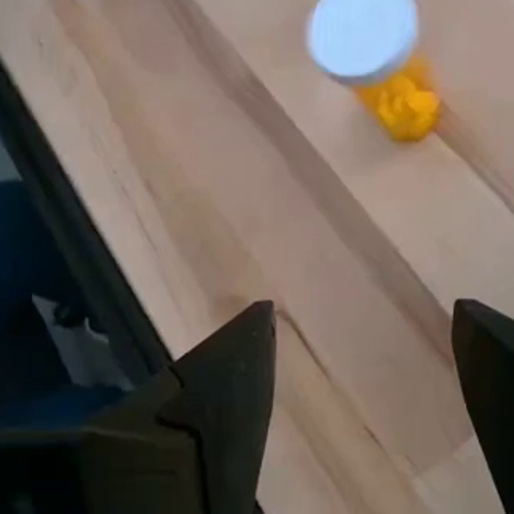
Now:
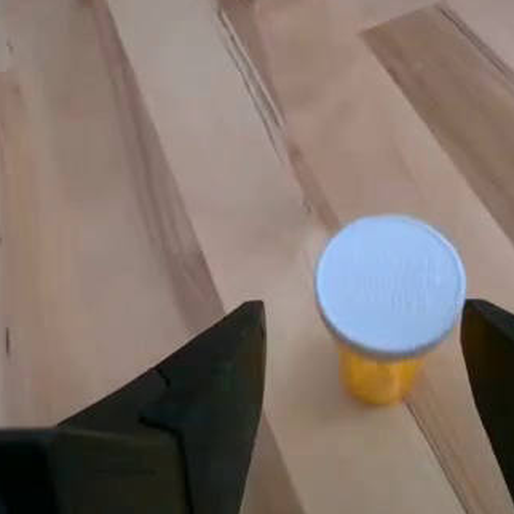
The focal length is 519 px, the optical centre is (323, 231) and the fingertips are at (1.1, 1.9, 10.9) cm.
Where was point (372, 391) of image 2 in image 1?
[406, 130]
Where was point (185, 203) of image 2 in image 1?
[229, 40]
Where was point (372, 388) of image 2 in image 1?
[405, 128]
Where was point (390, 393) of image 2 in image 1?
[419, 126]
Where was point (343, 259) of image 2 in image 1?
[331, 18]
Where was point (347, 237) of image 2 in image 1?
[328, 1]
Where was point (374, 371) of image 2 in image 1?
[400, 111]
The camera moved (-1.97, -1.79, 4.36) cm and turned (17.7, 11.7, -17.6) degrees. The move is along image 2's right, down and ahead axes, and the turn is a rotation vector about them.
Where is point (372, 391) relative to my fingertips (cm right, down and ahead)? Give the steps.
In image 1: (406, 130)
Lens distortion: small
Corrected for the turn = (406, 130) rotated by (-17.7, -11.7, 17.6) degrees = (302, 303)
Shift in y = 303 - 391 = -88 px
Pixels from centre = 303 - 231 = 72 px
Depth = (focal length * move down - pixels from centre * move ahead) / shift = (519 * (-1.79) - 72 * 4.36) / (-88) = (-929.01 - 313.92) / (-88) = -1242.93 / (-88) = 14.1 cm
Right of the camera = (x - centre x) * depth / focal length = (372 - 323) * 14.1 / 519 = 1.3 cm
Down from the camera = (y - centre y) * depth / focal length = (391 - 231) * 14.1 / 519 = 4.3 cm
Offset = (right, down, depth) - fingertips = (1.3, 4.3, 14.1) - (1.1, 1.9, 10.9) = (0.2, 2.4, 3.2) cm
Between the fingers? no
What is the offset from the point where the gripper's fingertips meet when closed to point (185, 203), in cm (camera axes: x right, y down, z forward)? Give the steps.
In image 1: (229, 40)
Lens distortion: small
Corrected for the turn = (229, 40) rotated by (-17.7, -11.7, 17.6) degrees = (164, 167)
Shift in y = 167 - 203 = -36 px
Pixels from centre = 167 - 231 = -64 px
Depth = (focal length * move down - pixels from centre * move ahead) / shift = (519 * (-1.79) - (-64) * 4.36) / (-36) = (-929.01 - (-279.04)) / (-36) = -649.97 / (-36) = 18.1 cm
Right of the camera = (x - centre x) * depth / focal length = (185 - 323) * 18.1 / 519 = -4.8 cm
Down from the camera = (y - centre y) * depth / focal length = (203 - 231) * 18.1 / 519 = -1.0 cm
Offset = (right, down, depth) - fingertips = (-4.8, -1.0, 18.1) - (1.1, 1.9, 10.9) = (-5.9, -2.9, 7.2) cm
Between the fingers? no
